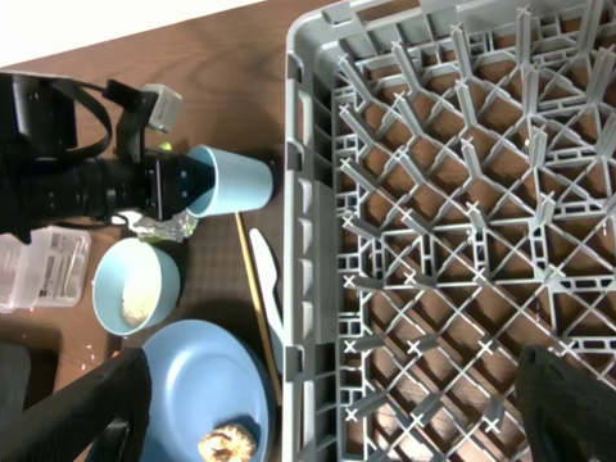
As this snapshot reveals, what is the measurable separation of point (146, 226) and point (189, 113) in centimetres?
17.6

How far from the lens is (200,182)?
0.441m

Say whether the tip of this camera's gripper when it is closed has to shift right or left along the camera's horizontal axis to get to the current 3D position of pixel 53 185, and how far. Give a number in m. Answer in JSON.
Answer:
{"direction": "left", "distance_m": 0.215}

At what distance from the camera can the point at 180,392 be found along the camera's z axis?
0.515 m

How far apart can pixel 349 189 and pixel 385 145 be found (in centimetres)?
6.2

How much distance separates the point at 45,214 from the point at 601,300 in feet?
1.524

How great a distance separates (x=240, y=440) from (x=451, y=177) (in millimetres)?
356

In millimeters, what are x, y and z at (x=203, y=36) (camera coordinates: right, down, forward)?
(-154, -288, 625)

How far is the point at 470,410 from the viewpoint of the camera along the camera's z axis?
0.367m

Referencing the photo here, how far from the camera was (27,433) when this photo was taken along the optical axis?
67 mm

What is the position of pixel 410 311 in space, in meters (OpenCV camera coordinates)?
(0.101, 0.079, 0.407)

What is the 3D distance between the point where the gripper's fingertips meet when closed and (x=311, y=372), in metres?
0.302

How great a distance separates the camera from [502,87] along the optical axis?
39.7cm

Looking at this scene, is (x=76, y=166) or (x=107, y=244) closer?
(x=76, y=166)

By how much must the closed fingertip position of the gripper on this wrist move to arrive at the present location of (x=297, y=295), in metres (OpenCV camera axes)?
(-0.015, 0.023, 0.280)

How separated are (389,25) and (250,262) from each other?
0.995 ft

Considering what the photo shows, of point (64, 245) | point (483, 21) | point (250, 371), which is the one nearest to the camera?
point (483, 21)

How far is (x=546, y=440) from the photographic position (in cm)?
8.3

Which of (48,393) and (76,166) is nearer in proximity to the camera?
(76,166)

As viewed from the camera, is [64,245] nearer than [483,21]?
No

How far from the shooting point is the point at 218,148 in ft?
1.863

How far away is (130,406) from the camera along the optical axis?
0.313ft

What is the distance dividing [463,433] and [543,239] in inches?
7.26

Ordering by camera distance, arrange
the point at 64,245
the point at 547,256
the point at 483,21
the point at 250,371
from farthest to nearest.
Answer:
1. the point at 64,245
2. the point at 250,371
3. the point at 483,21
4. the point at 547,256

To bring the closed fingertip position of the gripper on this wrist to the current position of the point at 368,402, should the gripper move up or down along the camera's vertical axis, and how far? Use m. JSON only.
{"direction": "down", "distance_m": 0.119}

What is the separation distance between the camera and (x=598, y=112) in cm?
35.0

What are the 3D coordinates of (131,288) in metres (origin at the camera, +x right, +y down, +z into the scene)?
(-0.235, 0.076, 0.574)
